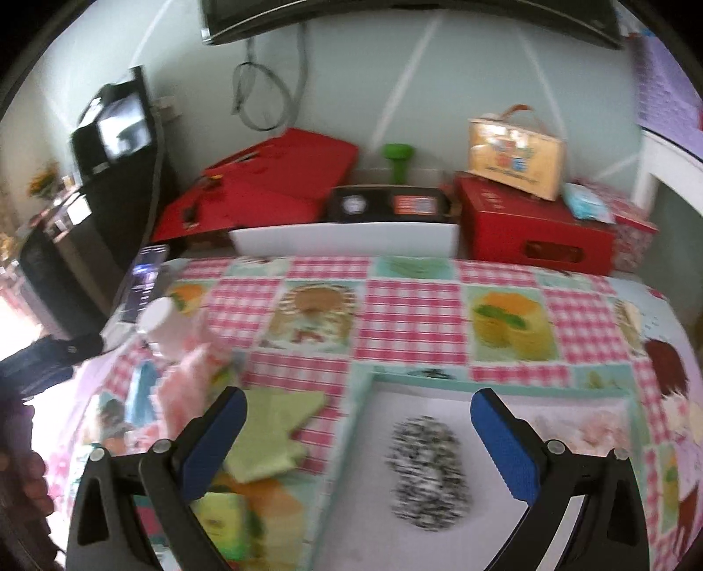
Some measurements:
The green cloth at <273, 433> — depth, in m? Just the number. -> 0.215
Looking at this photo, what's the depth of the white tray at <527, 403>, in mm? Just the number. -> 208
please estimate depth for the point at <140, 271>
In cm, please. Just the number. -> 39.2
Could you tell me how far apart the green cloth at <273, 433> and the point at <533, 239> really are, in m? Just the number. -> 0.486
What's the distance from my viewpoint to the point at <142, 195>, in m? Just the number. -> 0.506
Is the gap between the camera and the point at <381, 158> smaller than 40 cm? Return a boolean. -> false
